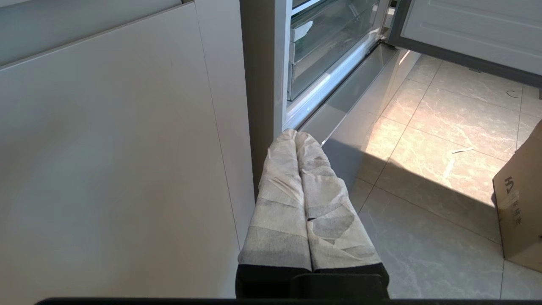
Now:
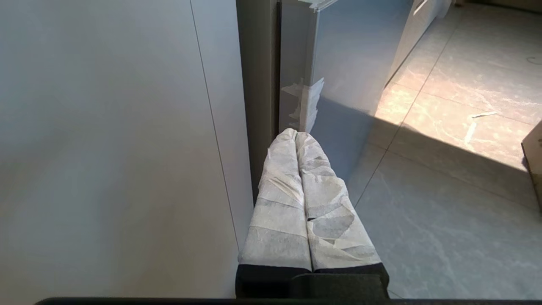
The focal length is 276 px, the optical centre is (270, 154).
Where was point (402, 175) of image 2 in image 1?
[385, 209]
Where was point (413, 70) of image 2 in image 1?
[402, 104]
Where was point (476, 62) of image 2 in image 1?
[460, 96]
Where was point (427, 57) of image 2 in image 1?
[416, 89]
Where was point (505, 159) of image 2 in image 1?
[477, 195]
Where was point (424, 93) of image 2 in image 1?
[411, 128]
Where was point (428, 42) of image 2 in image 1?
[418, 74]
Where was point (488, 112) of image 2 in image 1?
[467, 147]
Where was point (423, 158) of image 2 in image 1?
[405, 193]
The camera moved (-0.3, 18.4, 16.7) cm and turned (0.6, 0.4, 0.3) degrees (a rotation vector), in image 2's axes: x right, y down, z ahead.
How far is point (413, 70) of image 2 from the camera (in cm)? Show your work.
Same point in image 1: (402, 104)
Lens distortion: small
With the camera's turn undone = (402, 104) rotated by (-0.6, -0.4, -0.3) degrees = (399, 106)
Disparity in y = 106 − 70 = 36 px
Pixels from centre = 106 − 154 = -48 px
Depth = (focal length × move down − pixels from centre × move ahead) ÷ disparity = (276 × 18.4 − (-48) × 16.7) ÷ 36 = (5078.4 − (-801.6)) ÷ 36 = 5880 ÷ 36 = 163.3 cm
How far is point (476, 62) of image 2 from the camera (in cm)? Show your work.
Same point in image 1: (460, 96)
Lens distortion: small
With the camera's turn undone = (460, 96) rotated by (-0.6, -0.4, -0.3) degrees = (456, 98)
Disparity in y = 98 − 62 = 36 px
Pixels from centre = 98 − 154 = -56 px
Depth = (focal length × move down − pixels from centre × move ahead) ÷ disparity = (276 × 18.4 − (-56) × 16.7) ÷ 36 = (5078.4 − (-935.2)) ÷ 36 = 6013.6 ÷ 36 = 167.0 cm
